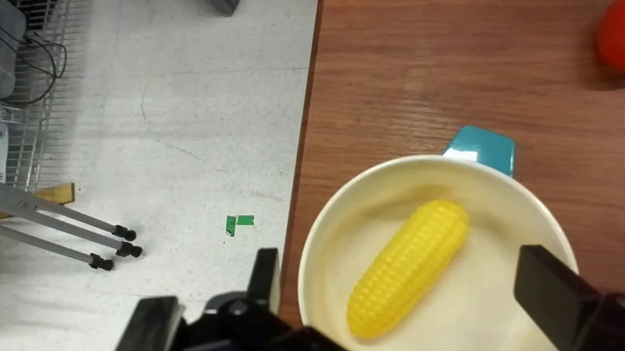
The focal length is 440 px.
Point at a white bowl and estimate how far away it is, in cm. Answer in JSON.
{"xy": [489, 300], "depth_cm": 24.1}
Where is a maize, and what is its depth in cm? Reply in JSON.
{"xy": [408, 269], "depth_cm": 23.0}
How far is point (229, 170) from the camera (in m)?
1.105
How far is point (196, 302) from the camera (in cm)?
106.6
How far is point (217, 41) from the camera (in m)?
1.167
